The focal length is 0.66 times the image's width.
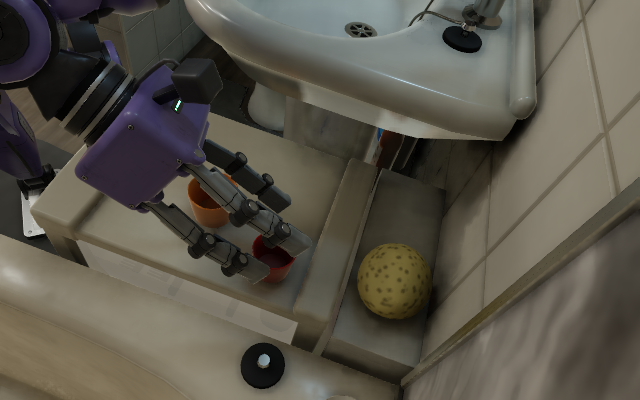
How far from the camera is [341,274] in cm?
47.8

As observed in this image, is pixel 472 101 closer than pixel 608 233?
No

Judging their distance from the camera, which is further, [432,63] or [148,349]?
[148,349]

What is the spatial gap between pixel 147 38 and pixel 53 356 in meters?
1.06

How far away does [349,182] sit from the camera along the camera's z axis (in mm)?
563

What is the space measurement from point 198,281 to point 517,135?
35.9 cm

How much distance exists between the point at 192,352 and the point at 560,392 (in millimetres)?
362

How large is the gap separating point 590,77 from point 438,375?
0.895 feet

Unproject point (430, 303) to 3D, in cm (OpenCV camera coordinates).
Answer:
(12.8, 12.0, 49.1)

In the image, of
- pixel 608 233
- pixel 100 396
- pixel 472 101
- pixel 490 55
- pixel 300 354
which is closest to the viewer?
pixel 608 233

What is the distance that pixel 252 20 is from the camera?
40.3 centimetres

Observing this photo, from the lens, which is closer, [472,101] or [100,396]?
[472,101]

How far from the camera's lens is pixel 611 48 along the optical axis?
28.6cm

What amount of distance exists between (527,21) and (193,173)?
0.39 m

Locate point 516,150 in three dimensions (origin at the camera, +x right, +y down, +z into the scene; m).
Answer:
(0.182, -0.046, 0.394)

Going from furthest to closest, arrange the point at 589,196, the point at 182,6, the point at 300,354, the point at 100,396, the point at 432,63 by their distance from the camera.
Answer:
the point at 182,6 → the point at 100,396 → the point at 300,354 → the point at 432,63 → the point at 589,196

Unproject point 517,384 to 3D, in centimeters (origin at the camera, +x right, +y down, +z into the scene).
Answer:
(11.8, 11.0, 25.3)

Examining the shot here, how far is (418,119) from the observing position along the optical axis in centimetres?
40.4

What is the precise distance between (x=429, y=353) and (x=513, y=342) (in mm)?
170

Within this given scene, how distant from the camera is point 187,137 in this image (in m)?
0.32

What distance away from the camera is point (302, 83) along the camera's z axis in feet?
1.45

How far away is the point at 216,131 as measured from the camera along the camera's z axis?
23.27 inches

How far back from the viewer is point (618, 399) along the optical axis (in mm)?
175
